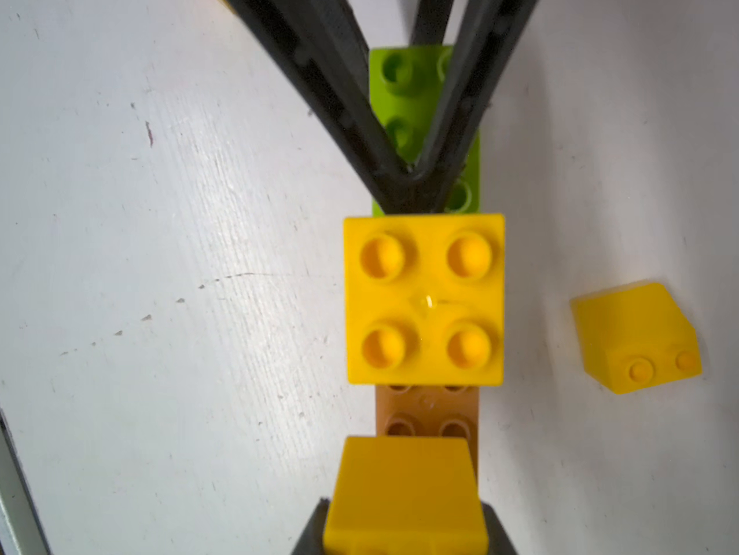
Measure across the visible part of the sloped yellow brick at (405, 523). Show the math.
Physical size ≈ 3.0 cm
Opposite edges: (326, 522), (485, 526)
Apparent size = √((485 - 326)² + (526 - 522)²) = 159 px
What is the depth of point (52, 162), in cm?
18.0
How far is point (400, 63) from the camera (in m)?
0.110
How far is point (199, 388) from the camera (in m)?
0.186
